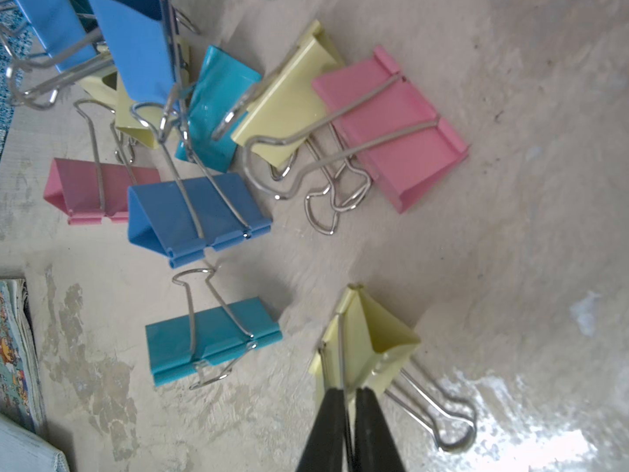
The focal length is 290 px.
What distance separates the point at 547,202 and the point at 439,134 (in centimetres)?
4.3

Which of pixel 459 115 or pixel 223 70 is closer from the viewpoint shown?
pixel 459 115

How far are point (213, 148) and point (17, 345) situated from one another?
1.210 ft

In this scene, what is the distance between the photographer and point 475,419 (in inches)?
4.25

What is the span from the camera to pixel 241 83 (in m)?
0.149

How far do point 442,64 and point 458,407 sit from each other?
0.412 feet

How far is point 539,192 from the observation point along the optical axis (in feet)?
0.302

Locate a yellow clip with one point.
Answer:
[371,344]

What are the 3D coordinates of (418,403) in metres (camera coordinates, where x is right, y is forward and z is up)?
(0.045, 0.121, -0.067)

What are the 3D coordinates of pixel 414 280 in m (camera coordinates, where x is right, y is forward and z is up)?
(0.042, 0.118, -0.017)

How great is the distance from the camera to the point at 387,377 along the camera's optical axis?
0.112 metres

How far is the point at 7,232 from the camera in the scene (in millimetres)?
377

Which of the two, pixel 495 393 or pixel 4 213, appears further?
pixel 4 213

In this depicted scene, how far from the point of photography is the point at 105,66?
0.647 ft

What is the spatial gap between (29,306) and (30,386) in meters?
0.080

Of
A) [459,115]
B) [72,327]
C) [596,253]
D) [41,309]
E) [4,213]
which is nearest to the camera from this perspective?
[596,253]

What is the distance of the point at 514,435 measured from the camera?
0.101 metres

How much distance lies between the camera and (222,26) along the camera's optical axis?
0.559 ft
